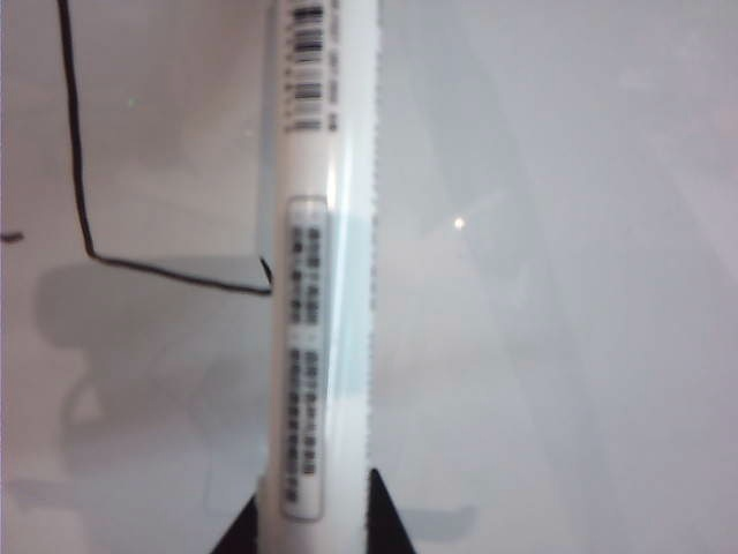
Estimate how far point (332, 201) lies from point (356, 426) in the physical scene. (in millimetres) 33 millimetres
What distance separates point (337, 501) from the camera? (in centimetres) 7.4 centimetres
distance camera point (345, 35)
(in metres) 0.074 metres
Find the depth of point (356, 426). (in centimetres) 7.6 centimetres
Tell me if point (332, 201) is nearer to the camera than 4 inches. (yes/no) Yes
